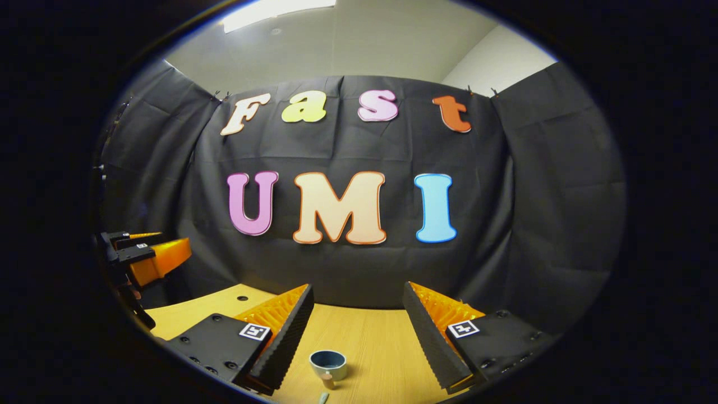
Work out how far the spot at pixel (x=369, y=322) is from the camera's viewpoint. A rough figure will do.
0.55 m
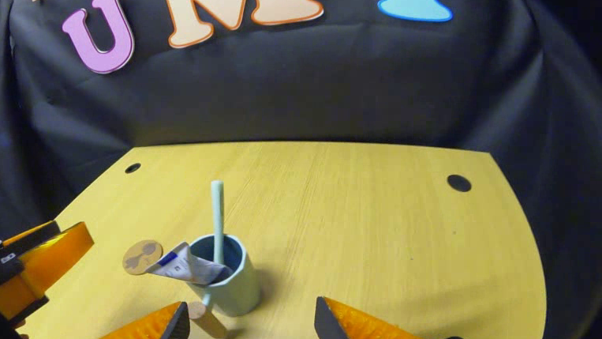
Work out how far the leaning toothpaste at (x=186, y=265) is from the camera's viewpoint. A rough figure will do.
0.19 m
